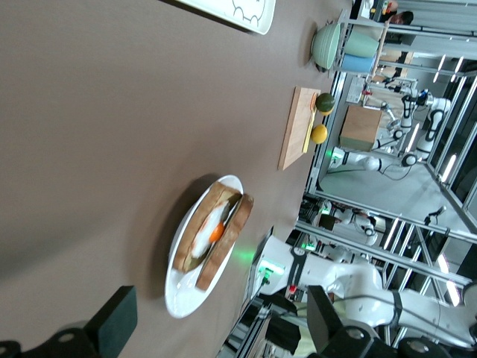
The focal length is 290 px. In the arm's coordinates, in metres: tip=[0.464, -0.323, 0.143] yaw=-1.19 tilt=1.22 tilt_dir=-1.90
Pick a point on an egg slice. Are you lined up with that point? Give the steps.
Egg slice: at (211, 231)
Going straight down, the gripper lands at: (49, 212)
Offset right in the picture ≈ 0.134 m
Offset up in the picture ≈ -0.157 m
Picture right, in the arm's axes = (cos(yaw), sin(yaw)) = (cos(-1.19), sin(-1.19)) = (0.372, -0.928)
Picture up, in the arm's axes = (-sin(yaw), cos(yaw)) = (0.928, 0.372)
Move = offset right × picture right + offset up × picture up = 0.134 × (0.372, -0.928) + (-0.157) × (0.928, 0.372) = (-0.096, -0.183) m
Goal = tip + move = (0.464, -0.323) + (-0.096, -0.183) = (0.368, -0.506) m
Length of the move = √((-0.096)² + (-0.183)²) = 0.207 m
Lined up (within 0.02 m)? 0.207 ≥ 0.02, so no
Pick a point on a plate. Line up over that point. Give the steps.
Plate: at (184, 298)
Going straight down, the gripper lands at: (49, 212)
Offset right in the picture ≈ 0.073 m
Offset up in the picture ≈ -0.254 m
Picture right, in the arm's axes = (cos(yaw), sin(yaw)) = (cos(-1.19), sin(-1.19)) = (0.372, -0.928)
Picture up, in the arm's axes = (-sin(yaw), cos(yaw)) = (0.928, 0.372)
Move = offset right × picture right + offset up × picture up = 0.073 × (0.372, -0.928) + (-0.254) × (0.928, 0.372) = (-0.209, -0.162) m
Goal = tip + move = (0.464, -0.323) + (-0.209, -0.162) = (0.255, -0.485) m
Length of the move = √((-0.209)² + (-0.162)²) = 0.264 m
Lined up before the move (within 0.02 m)? 0.264 ≥ 0.02, so no
